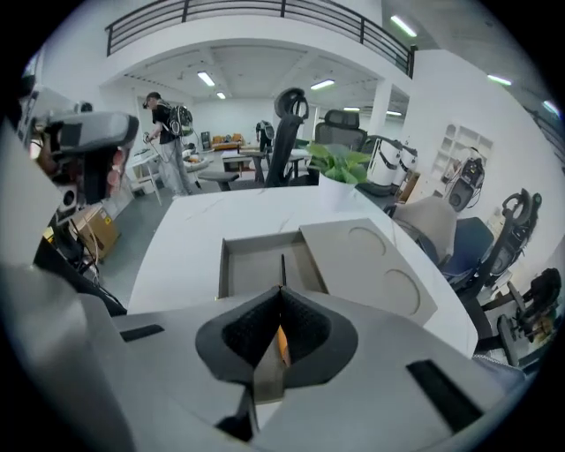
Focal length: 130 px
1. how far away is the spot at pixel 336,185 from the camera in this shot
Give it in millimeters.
318 millimetres.
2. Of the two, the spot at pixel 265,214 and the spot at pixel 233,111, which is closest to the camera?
The spot at pixel 265,214.
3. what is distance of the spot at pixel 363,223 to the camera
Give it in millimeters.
270 millimetres.
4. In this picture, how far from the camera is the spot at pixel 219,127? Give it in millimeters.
5172 millimetres.
